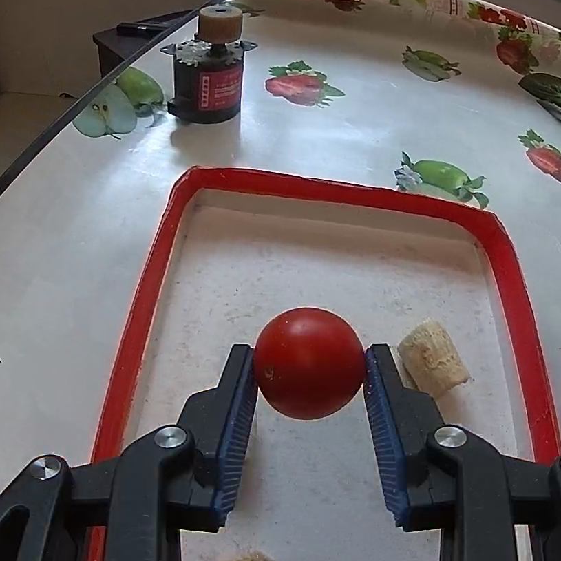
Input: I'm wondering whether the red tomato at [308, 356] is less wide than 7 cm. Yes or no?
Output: yes
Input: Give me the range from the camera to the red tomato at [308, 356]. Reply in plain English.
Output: The red tomato at [308, 356] lies at roughly 10.7 cm from the camera.
